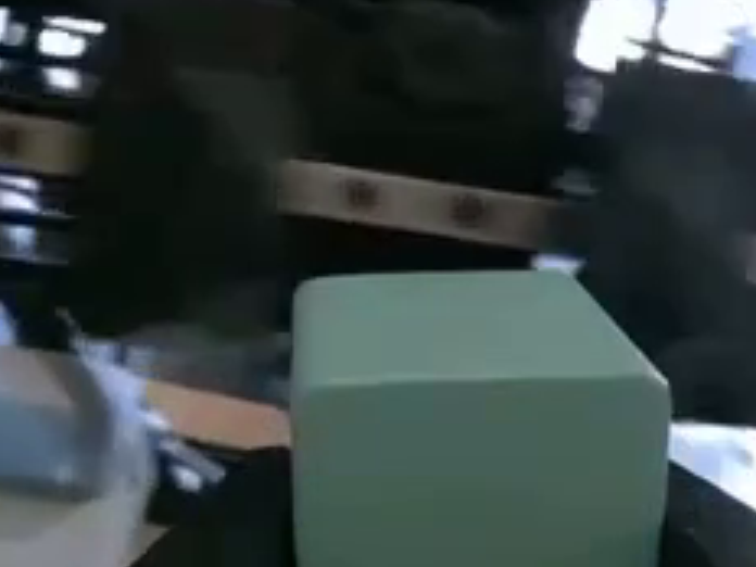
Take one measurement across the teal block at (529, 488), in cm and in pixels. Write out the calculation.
Actual size ≈ 3.0 cm
Endpoints: (294, 488), (663, 488)
Apparent size = 663 − 294 = 369 px
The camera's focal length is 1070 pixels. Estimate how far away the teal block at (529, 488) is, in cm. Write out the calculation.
Distance = focal length × actual size ÷ apparent size = 1070 × 3.0 ÷ 369 = 8.7 cm
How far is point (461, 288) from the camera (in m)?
0.105
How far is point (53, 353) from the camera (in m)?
0.529
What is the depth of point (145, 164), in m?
0.176
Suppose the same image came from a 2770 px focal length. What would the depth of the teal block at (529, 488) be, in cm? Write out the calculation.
Distance = focal length × actual size ÷ apparent size = 2770 × 3.0 ÷ 369 = 22.5 cm
